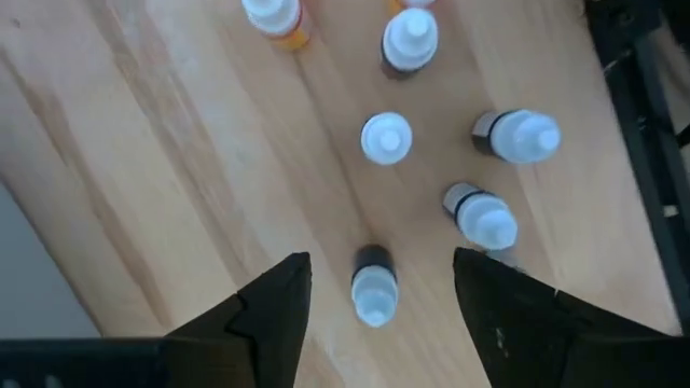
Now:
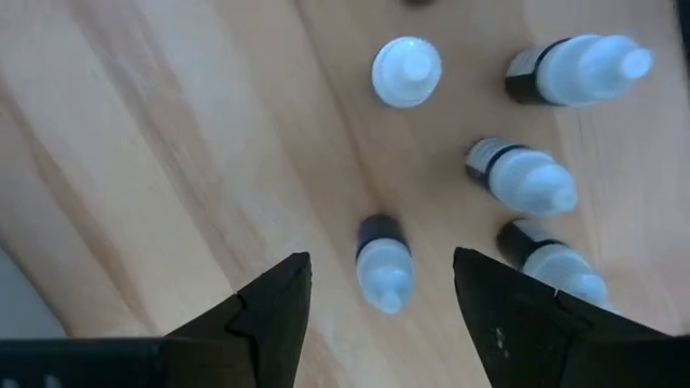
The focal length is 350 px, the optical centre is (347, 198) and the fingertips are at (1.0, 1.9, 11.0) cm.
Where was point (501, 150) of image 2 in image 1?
[465, 195]
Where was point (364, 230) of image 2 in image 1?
[359, 257]
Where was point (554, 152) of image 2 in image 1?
[507, 198]
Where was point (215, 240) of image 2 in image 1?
[234, 265]
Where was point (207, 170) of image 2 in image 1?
[230, 207]
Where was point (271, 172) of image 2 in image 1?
[282, 209]
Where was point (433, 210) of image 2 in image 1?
[417, 242]
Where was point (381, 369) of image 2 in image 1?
[376, 380]
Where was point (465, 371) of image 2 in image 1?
[449, 382]
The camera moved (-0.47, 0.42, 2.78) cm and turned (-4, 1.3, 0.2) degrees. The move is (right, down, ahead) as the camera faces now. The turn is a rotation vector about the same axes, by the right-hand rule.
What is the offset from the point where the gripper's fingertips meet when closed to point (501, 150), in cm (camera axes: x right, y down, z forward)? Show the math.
Same point in image 1: (465, 195)
Lens distortion: small
With the camera's turn undone = (465, 195) rotated by (4, -1.3, -0.2) degrees = (457, 170)
Parallax in x = 457 − 501 = -44 px
Pixels from centre = 457 − 347 = 110 px
Depth = (focal length × move right − pixels from centre × move ahead) ÷ parallax = (350 × (-0.47) − 110 × 2.78) ÷ (-44) = (-164.5 − 305.8) ÷ (-44) = -470.3 ÷ (-44) = 10.7 cm
Right of the camera = (x − centre x) × depth ÷ focal length = (501 − 347) × 10.7 ÷ 350 = 4.7 cm
Down from the camera = (y − centre y) × depth ÷ focal length = (150 − 198) × 10.7 ÷ 350 = -1.5 cm
Offset = (right, down, depth) − fingertips = (4.7, -1.5, 10.7) − (1.0, 1.9, 11.0) = (3.7, -3.4, -0.3) cm
Between the fingers? no
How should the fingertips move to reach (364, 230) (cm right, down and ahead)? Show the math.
Same point in image 1: (359, 257)
Lens distortion: small
With the camera's turn undone = (359, 257) rotated by (4, -1.3, -0.2) degrees = (351, 232)
Parallax in x = 351 − 364 = -13 px
Pixels from centre = 351 − 347 = 4 px
Depth = (focal length × move right − pixels from centre × move ahead) ÷ parallax = (350 × (-0.47) − 4 × 2.78) ÷ (-13) = (-164.5 − 11.12) ÷ (-13) = -175.62 ÷ (-13) = 13.5 cm
Right of the camera = (x − centre x) × depth ÷ focal length = (364 − 347) × 13.5 ÷ 350 = 0.7 cm
Down from the camera = (y − centre y) × depth ÷ focal length = (230 − 198) × 13.5 ÷ 350 = 1.2 cm
Offset = (right, down, depth) − fingertips = (0.7, 1.2, 13.5) − (1.0, 1.9, 11.0) = (-0.3, -0.7, 2.5) cm
Between the fingers? no
